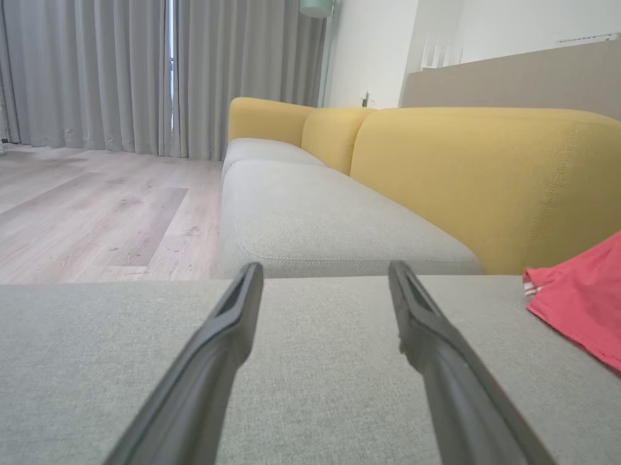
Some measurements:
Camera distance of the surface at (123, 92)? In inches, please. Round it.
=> 123 in, roughly.
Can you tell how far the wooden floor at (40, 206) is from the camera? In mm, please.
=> It's about 1561 mm away.
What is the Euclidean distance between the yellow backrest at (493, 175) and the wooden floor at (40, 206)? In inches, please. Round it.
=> Just about 76 in.
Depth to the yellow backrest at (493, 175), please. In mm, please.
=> I'd estimate 736 mm.
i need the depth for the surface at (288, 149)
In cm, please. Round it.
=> Its depth is about 214 cm.
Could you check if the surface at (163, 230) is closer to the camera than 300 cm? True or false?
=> true
